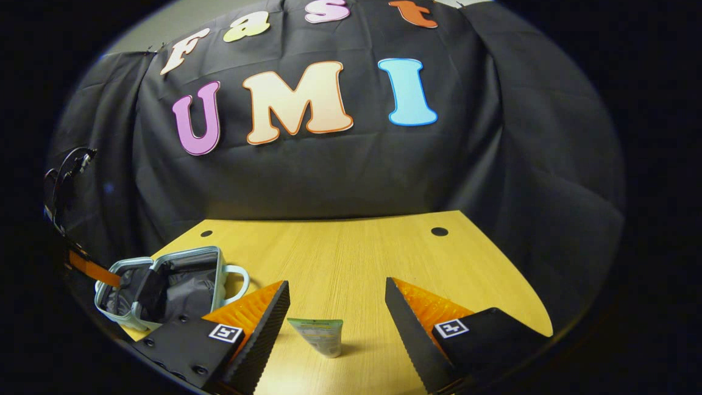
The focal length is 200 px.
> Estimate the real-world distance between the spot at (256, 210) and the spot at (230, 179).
approximately 6.7 inches
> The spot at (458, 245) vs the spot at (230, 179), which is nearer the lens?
the spot at (458, 245)
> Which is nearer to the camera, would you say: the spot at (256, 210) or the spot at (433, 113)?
the spot at (433, 113)
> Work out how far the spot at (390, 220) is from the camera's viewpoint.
approximately 27.0 inches
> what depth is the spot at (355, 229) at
approximately 25.2 inches
